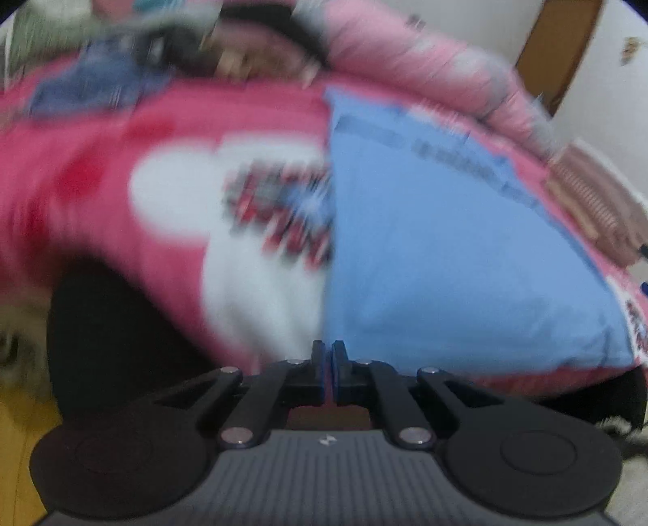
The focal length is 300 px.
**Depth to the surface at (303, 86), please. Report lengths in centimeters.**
52

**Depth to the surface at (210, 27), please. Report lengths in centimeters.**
38

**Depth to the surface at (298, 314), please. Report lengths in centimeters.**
17

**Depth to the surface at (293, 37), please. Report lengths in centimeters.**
44

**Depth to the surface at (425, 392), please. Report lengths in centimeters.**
8

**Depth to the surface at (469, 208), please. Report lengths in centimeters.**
31

